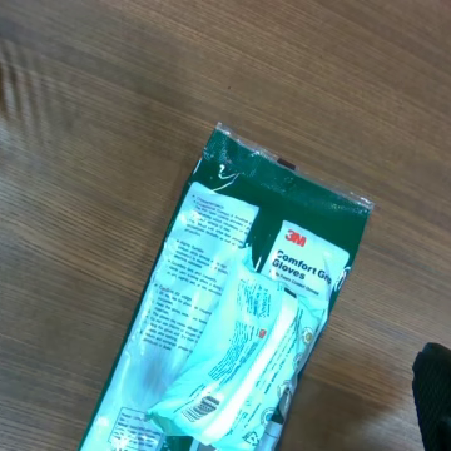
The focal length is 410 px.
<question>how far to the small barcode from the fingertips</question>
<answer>About 16.1 centimeters.</answer>
